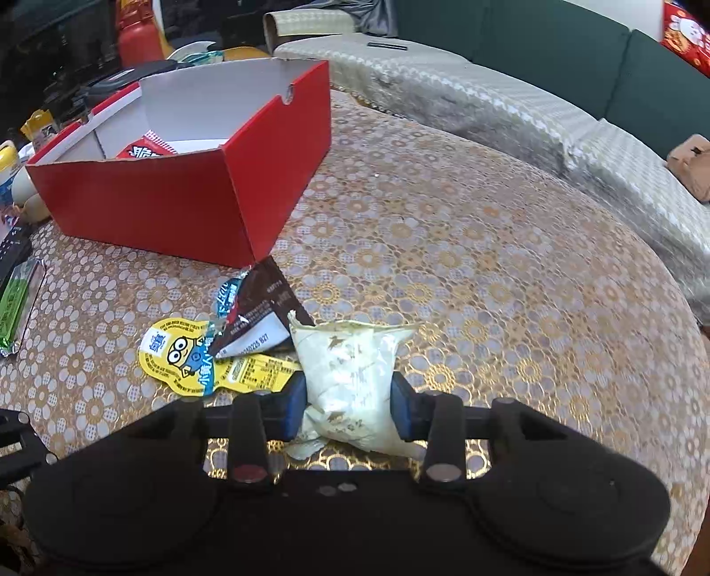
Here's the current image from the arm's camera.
| lens-to-spot at pixel (426, 108) distance | 86.0 cm |
| how much farther the spot at pixel (585, 167) is than the spot at pixel (165, 63) | 21.5 cm |
| estimated 3D distance, the spot at pixel (585, 167) to the spot at pixel (274, 357) | 83.7 cm |
| the spot at pixel (374, 376) or the spot at pixel (274, 357) in front | the spot at pixel (374, 376) |
| 3D dist the spot at pixel (502, 382) to the spot at pixel (426, 108) | 93.3 cm |
| more distant: the spot at pixel (502, 382) or the spot at pixel (132, 147) | the spot at pixel (132, 147) |
| 3D dist the spot at pixel (374, 376) to the spot at pixel (165, 63) | 61.1 cm |
